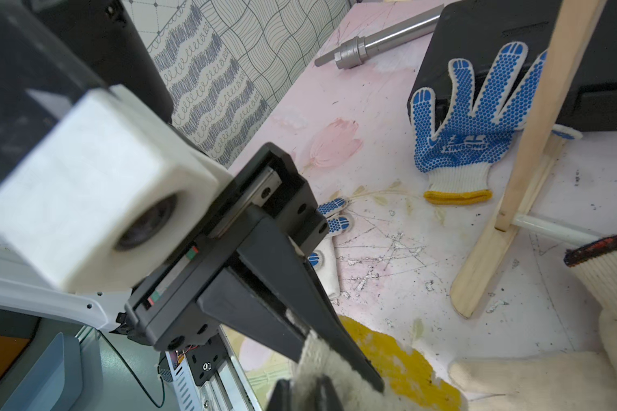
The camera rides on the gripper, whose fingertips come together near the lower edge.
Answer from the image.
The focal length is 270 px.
the white rod distance from lens	27 centimeters
side shift to align with the white rod	25 centimeters to the right
